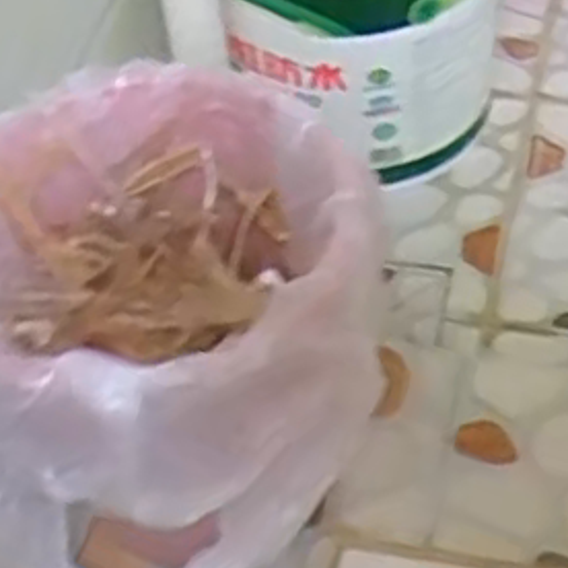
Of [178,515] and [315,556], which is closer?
[178,515]

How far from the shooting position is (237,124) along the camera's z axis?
70.1cm

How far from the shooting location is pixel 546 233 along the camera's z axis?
3.740 ft

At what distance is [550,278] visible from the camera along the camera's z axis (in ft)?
3.645

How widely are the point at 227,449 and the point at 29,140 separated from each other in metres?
0.231

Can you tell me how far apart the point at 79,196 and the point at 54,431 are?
0.594 feet

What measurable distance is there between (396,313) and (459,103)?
0.759 feet

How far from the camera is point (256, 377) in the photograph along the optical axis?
1.853 ft

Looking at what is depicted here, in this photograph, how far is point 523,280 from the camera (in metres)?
1.114

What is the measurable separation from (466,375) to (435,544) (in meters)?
0.127

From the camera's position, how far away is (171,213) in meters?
0.722

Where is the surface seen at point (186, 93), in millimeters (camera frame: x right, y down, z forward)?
(-57, -111, 708)

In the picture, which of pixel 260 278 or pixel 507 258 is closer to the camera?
pixel 260 278

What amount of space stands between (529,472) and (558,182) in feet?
1.518

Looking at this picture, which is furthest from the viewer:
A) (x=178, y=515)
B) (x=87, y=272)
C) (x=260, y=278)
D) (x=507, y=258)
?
(x=507, y=258)

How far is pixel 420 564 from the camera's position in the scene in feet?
2.501

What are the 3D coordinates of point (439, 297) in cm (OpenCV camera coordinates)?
(14.5, 1.2, 111.8)

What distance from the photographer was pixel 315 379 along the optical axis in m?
0.574

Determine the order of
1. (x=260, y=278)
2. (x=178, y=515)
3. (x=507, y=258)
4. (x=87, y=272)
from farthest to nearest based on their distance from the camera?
1. (x=507, y=258)
2. (x=260, y=278)
3. (x=87, y=272)
4. (x=178, y=515)

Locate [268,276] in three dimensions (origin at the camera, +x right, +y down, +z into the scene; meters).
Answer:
(-0.009, -0.005, 0.755)

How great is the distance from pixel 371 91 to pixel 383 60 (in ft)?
0.121

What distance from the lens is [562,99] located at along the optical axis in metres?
1.244
